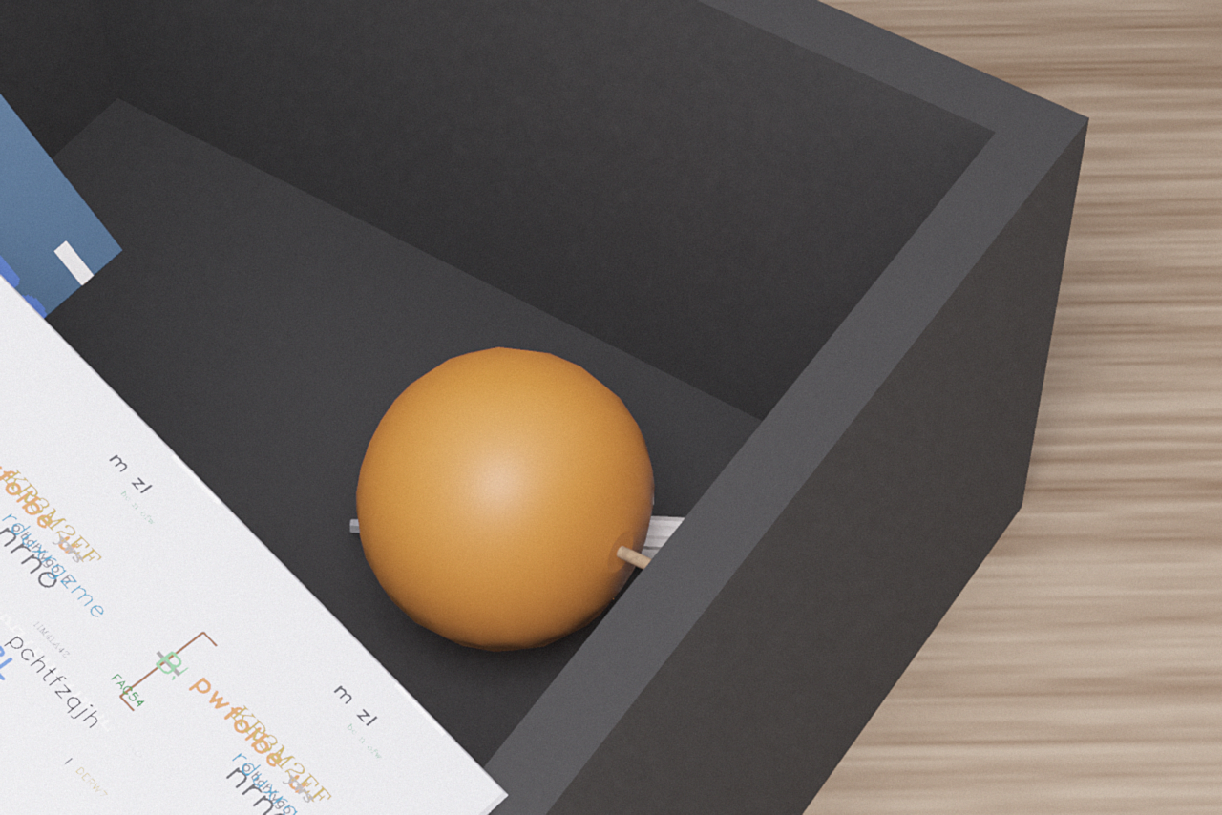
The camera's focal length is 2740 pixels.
What distance is the spot at pixel (955,536) from the camera at, in m?
Around 0.561 metres

closest to cam between the spot at pixel (103,425) and the spot at pixel (340,560)?
The spot at pixel (103,425)

Please report the distance between the lens and the spot at pixel (369,722). (Unit: m)
Around 0.415 metres

What's the z-distance of the spot at pixel (71,174) from the camera, in m?
Around 0.665 metres

how far away is the spot at pixel (347,734) from the camera in this shot
(Unit: m)
Around 0.412 metres

